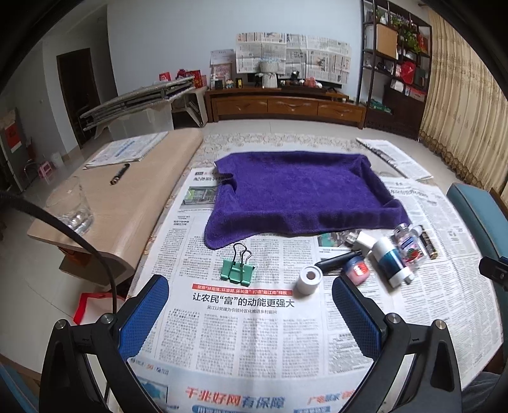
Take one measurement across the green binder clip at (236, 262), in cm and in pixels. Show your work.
Actual size ≈ 4.6 cm
Edges: (223, 259), (254, 268)
Size in the image = √((254 − 223)² + (268 − 259)²) = 32 px
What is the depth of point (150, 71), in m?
1.751
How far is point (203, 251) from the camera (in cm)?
28.9
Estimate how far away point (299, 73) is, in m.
1.650
